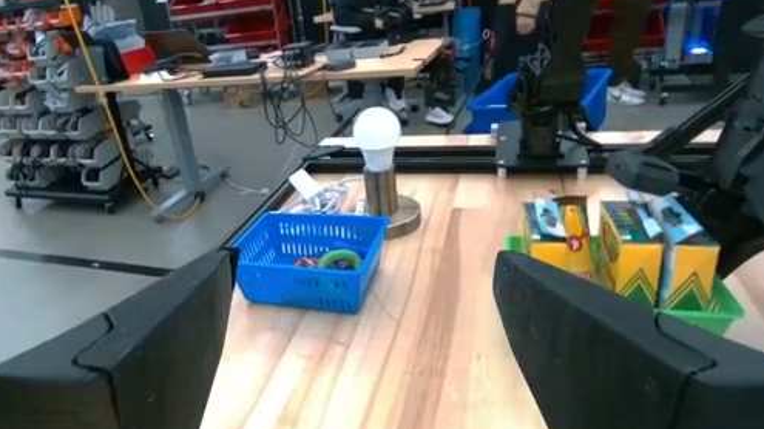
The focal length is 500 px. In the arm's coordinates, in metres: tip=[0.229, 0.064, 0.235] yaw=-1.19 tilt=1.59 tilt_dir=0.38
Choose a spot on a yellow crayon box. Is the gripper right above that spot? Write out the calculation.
Yellow crayon box: pixel (632, 241)
Where the gripper would land: below the picture
Offset right in the picture: about 0.197 m
Offset up in the picture: about 0.234 m
Picture right, in the arm's axes = (cos(yaw), sin(yaw)) = (cos(-1.19), sin(-1.19)) = (0.372, -0.928)
Picture up, in the arm's axes = (-sin(yaw), cos(yaw)) = (0.928, 0.372)
Move = offset right * picture right + offset up * picture up = 0.197 * (0.372, -0.928) + 0.234 * (0.928, 0.372) = (0.290, -0.096) m
Goal = tip + move = (0.229, 0.064) + (0.290, -0.096) = (0.519, -0.032) m
Length of the move = sqrt(0.290^2 + (-0.096)^2) = 0.305 m
Lined up (within 0.02 m)? 0.305 >= 0.02, so no
